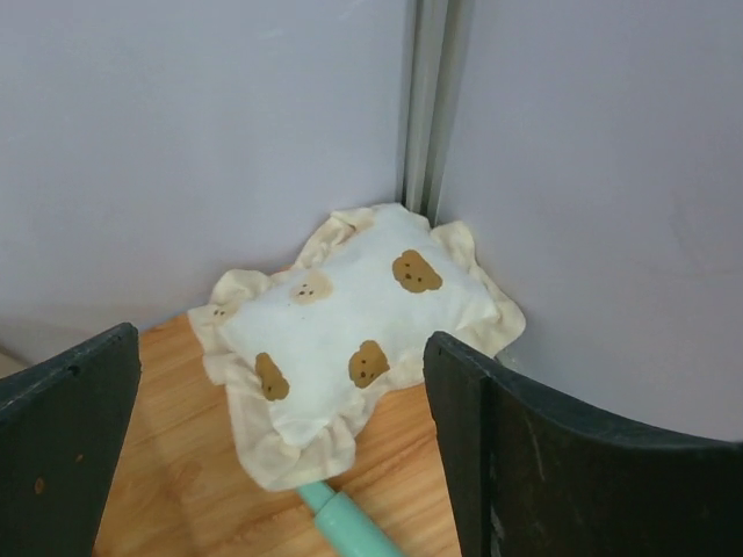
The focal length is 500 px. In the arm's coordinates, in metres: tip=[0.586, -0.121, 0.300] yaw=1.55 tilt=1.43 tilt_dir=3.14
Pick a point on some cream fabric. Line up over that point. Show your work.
Cream fabric: at (314, 331)
Spot straight below the gripper: (338, 475)
Error right in the image ≈ -0.012 m
Error up in the image ≈ 0.098 m
Image right, in the arm's axes = (cos(yaw), sin(yaw)) = (cos(1.55), sin(1.55)) = (0.021, 1.000)
Image up, in the arm's axes = (-sin(yaw), cos(yaw)) = (-1.000, 0.021)
Move = error right × image right + error up × image up = -0.012 × (0.021, 1.000) + 0.098 × (-1.000, 0.021) = (-0.098, -0.010) m
New position = tip + move = (0.586, -0.121) + (-0.098, -0.010) = (0.488, -0.131) m
Distance to move = √((-0.098)² + (-0.010)²) = 0.099 m
Already lined up (within 0.02 m)? 0.099 ≥ 0.02, so no
